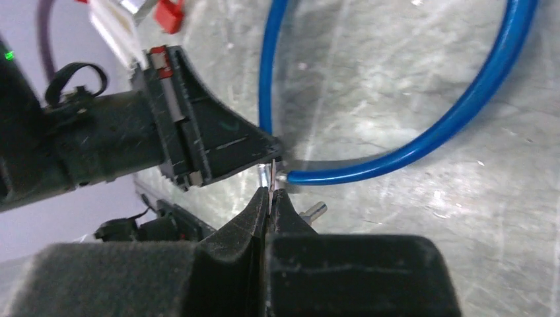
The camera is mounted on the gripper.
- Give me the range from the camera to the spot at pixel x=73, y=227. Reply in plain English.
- It's 68.6 centimetres away.
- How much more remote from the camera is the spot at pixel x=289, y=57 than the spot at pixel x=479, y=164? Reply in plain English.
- Depth difference is 9.1 centimetres.
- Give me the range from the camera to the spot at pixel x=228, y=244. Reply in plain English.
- Looks like 7.6 centimetres.
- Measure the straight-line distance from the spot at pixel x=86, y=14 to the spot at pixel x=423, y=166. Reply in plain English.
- My estimate is 79.0 centimetres.
